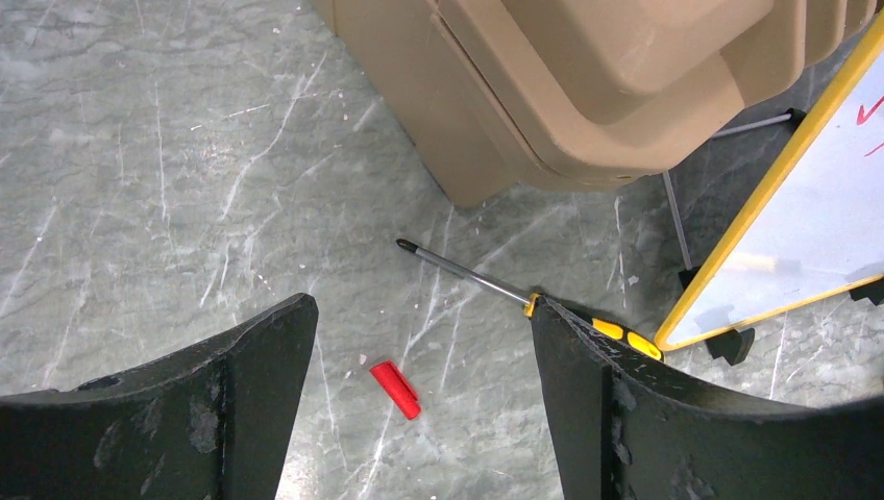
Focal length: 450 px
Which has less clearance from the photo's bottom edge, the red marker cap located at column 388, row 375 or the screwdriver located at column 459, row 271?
the red marker cap
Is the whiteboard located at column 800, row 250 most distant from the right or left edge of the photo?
left
